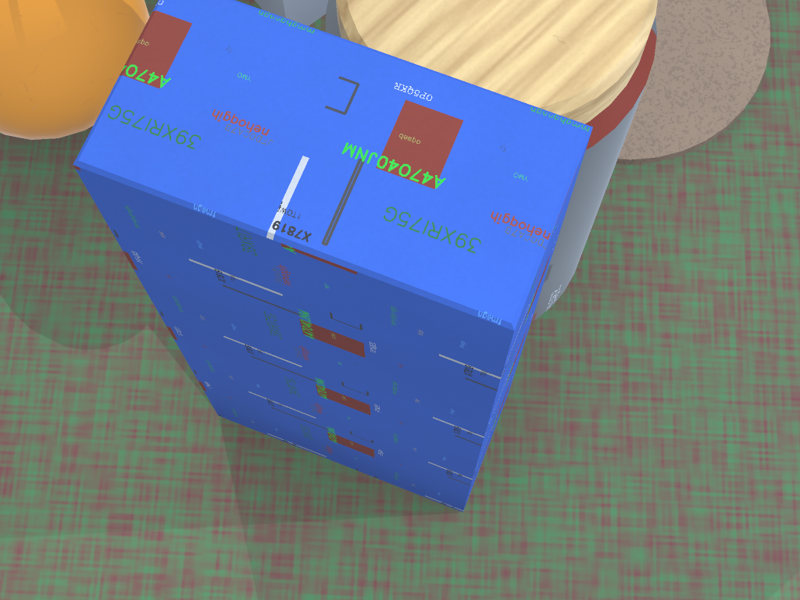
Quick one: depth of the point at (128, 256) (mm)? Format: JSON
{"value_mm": 263}
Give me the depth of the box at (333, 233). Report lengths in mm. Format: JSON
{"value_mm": 216}
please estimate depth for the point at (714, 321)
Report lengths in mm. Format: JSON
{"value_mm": 407}
